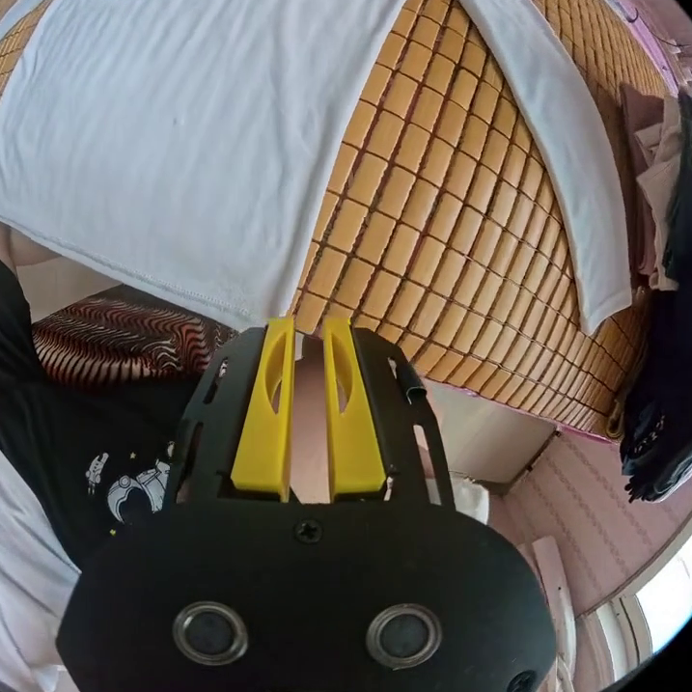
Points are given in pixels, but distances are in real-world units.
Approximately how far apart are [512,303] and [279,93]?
0.888ft

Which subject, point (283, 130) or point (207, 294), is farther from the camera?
point (207, 294)

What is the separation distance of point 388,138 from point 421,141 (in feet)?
0.089

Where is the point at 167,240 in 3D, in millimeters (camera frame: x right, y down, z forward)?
(-139, -81, 173)

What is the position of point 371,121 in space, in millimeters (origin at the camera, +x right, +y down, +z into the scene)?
(24, -168, 162)

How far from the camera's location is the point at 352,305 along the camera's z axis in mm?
222

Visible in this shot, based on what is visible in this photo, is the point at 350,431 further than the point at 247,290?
No

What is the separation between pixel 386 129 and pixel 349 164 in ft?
0.138

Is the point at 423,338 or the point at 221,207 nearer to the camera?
the point at 221,207

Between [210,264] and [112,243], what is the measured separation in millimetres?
99

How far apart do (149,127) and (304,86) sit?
0.417ft

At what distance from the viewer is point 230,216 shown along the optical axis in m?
0.172

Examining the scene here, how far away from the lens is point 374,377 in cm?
8.8

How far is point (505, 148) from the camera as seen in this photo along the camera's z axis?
0.583 ft

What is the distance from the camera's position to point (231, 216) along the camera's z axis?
0.173m

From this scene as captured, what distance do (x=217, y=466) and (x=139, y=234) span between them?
0.209 m

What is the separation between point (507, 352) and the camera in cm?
26.0

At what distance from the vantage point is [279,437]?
0.228ft

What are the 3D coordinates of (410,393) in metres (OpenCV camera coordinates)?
(0.020, 0.015, 0.084)

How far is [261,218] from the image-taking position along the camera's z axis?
17.7cm

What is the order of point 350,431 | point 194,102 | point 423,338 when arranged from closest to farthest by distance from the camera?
1. point 350,431
2. point 194,102
3. point 423,338

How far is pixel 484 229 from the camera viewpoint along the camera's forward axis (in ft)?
0.678

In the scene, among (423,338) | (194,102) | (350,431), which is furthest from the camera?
(423,338)
